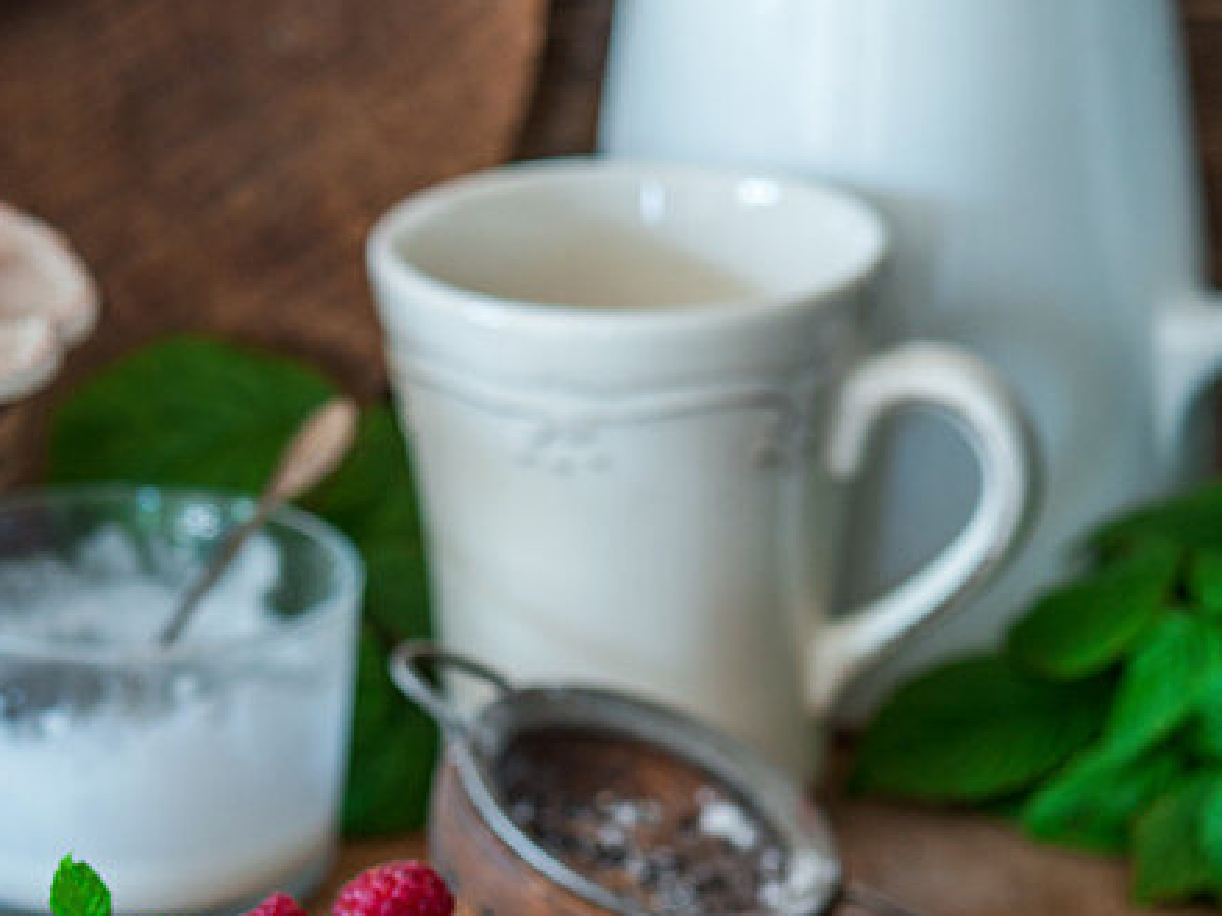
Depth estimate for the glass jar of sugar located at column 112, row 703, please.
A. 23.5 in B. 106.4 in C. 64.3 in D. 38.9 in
D
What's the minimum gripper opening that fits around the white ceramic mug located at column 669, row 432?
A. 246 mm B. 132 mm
B
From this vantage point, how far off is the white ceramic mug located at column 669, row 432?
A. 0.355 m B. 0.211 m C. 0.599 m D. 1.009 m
D
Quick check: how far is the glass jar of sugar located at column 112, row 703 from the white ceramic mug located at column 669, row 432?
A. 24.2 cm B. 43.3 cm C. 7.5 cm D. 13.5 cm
D
